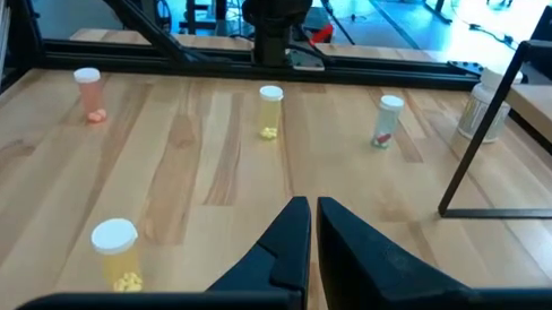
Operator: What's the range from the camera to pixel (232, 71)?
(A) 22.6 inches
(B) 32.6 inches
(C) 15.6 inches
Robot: A
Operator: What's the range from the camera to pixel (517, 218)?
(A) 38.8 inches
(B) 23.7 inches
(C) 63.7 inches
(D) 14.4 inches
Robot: D
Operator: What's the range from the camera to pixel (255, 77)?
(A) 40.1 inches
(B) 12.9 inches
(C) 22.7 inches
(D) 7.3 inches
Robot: C
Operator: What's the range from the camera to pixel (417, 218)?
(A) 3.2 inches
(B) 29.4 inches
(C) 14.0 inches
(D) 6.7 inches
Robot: C
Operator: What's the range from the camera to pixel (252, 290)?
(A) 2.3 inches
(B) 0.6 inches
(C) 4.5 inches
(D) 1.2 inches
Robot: A
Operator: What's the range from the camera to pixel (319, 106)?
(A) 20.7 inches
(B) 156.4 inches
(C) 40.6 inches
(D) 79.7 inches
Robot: A
